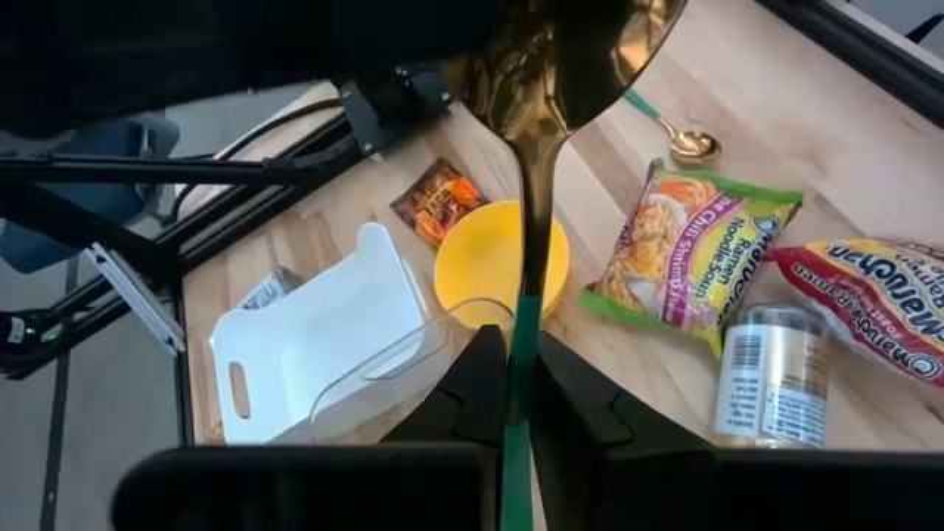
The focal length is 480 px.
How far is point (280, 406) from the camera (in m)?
0.414
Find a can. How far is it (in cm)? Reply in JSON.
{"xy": [775, 368], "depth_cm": 29.0}
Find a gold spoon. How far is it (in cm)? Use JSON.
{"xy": [571, 50], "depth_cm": 6.8}
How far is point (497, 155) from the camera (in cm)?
51.1
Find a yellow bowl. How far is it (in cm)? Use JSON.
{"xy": [477, 273], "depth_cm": 43.8}
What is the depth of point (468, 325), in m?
0.392
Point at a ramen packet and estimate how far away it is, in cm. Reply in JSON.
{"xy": [705, 221], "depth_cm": 35.8}
